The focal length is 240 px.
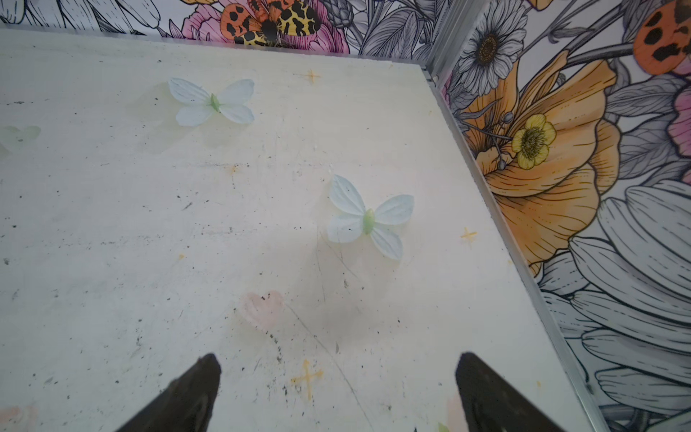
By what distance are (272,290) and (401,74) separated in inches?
15.11

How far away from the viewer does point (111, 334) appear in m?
0.185

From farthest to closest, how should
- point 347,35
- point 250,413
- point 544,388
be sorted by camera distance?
point 347,35
point 544,388
point 250,413

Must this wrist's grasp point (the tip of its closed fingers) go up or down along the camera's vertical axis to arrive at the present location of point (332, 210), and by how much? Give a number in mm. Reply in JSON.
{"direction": "up", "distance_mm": 68}

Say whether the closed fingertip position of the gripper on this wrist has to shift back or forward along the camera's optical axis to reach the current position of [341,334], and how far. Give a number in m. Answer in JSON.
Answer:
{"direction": "forward", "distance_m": 0.119}

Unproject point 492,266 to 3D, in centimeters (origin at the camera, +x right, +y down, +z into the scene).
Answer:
(17.3, 4.2, 27.2)

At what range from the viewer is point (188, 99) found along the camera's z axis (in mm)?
301

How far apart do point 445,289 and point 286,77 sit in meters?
0.337

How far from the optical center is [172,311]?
199mm

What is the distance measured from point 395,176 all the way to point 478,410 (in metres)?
0.255

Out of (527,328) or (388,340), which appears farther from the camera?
(527,328)

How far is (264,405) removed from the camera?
0.182 metres

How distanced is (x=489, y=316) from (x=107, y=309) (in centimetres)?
34.3

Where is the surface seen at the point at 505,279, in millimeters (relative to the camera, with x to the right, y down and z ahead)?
(185, 54, 268)

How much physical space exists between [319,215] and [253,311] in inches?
4.28

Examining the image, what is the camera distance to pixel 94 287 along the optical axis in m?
0.197

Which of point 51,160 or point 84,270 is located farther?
point 51,160

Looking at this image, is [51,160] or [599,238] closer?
[51,160]

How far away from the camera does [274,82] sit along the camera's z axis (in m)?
0.341

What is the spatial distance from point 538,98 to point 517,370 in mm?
312

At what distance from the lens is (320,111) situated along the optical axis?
0.333m

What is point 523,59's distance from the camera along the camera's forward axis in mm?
329

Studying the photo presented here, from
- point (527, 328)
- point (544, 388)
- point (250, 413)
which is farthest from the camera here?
point (527, 328)

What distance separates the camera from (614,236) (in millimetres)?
256

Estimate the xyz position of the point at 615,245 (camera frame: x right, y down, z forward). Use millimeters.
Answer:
(292, 17, 255)

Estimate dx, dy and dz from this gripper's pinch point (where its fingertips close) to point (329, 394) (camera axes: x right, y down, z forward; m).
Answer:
(-0.006, 0.074, 0.098)

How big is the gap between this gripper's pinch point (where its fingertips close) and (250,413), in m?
0.132
